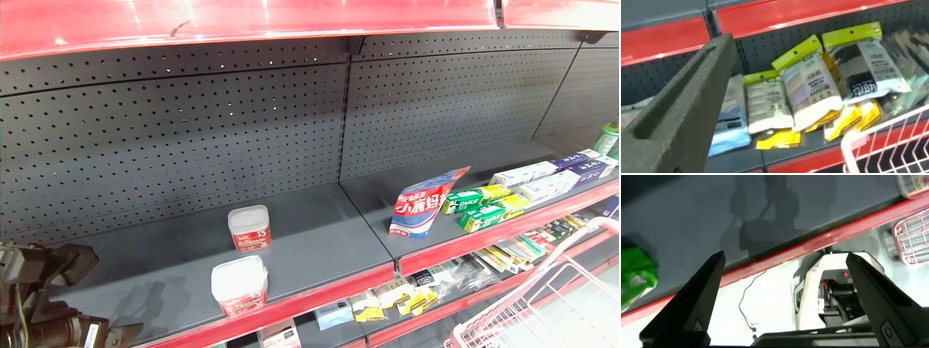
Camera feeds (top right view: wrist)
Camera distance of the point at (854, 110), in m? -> 0.733 metres.
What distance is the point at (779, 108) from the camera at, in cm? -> 77.9 centimetres.
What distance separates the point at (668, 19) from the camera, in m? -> 0.421 metres.
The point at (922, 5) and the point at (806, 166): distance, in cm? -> 54.2 centimetres.
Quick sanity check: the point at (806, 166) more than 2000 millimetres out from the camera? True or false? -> False.
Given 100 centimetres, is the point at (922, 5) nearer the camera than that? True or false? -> True.
